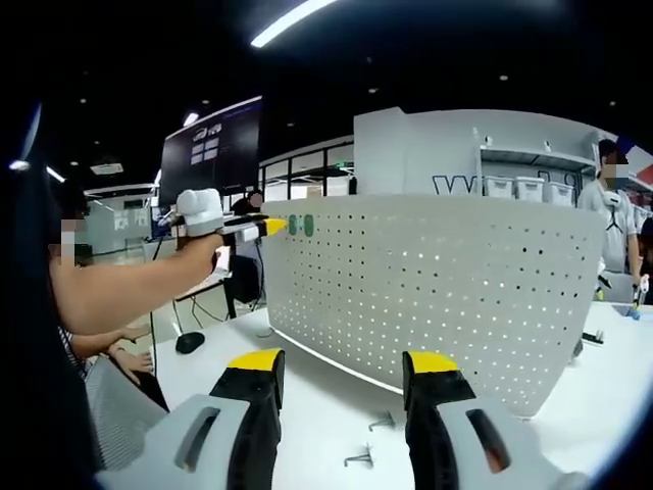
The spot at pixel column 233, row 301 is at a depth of 909 millimetres.
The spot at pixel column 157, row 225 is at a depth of 3508 millimetres.
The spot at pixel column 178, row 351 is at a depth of 417 millimetres.
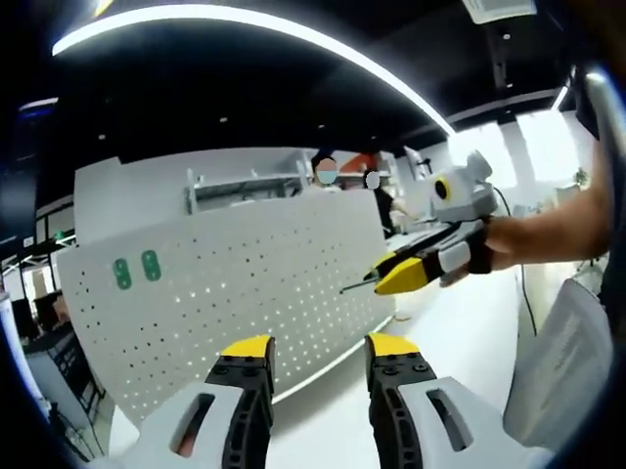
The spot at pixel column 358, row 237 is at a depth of 485 millimetres.
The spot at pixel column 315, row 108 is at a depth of 2648 millimetres.
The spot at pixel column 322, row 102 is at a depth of 2534 millimetres.
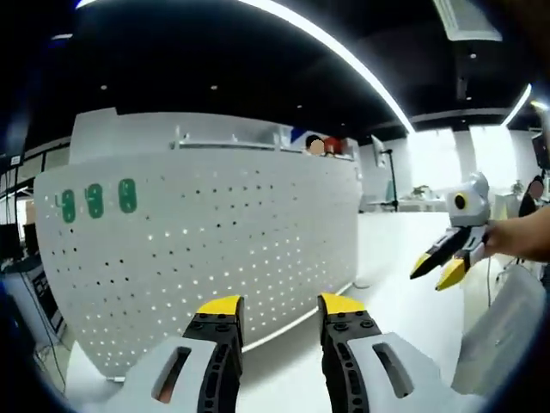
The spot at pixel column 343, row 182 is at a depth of 454 millimetres.
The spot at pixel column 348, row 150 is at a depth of 4713 millimetres.
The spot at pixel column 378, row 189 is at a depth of 4599 millimetres.
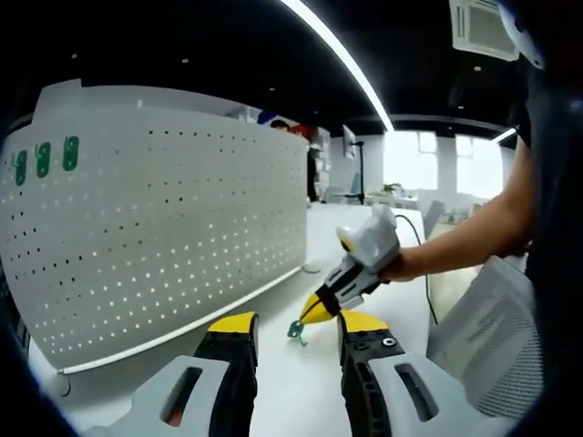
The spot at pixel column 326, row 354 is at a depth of 244 millimetres.
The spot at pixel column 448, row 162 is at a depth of 3660 millimetres.
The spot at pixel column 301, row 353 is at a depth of 248 millimetres.
